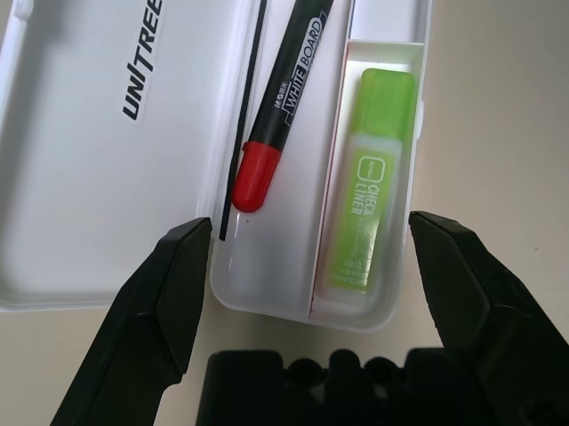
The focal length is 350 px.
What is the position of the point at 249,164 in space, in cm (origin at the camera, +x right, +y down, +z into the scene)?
(-1.7, -2.4, 16.6)

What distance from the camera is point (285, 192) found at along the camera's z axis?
175 mm

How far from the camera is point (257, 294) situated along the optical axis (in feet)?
0.560

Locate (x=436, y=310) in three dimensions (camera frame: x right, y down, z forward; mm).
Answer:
(45, 28, 104)

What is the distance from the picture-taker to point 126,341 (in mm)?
73

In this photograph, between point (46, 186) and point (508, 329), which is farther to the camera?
point (46, 186)

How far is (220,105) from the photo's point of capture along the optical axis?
17.4 centimetres

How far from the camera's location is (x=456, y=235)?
9.7cm

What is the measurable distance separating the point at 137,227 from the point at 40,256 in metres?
0.036

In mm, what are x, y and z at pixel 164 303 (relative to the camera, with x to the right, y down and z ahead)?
(-29, 21, 83)

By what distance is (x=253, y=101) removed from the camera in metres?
0.177

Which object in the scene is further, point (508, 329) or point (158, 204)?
point (158, 204)

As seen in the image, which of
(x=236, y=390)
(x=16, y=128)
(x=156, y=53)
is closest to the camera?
(x=236, y=390)

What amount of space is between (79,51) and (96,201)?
5.3 centimetres

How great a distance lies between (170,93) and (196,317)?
0.323ft

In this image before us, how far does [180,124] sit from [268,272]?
80 millimetres

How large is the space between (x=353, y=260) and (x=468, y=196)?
0.068 meters

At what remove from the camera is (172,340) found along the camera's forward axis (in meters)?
0.086

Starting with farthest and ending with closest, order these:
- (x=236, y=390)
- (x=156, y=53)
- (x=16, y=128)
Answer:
(x=156, y=53) → (x=16, y=128) → (x=236, y=390)

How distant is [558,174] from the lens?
0.167 meters

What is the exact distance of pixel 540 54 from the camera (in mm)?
177

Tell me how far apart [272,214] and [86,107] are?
90 millimetres
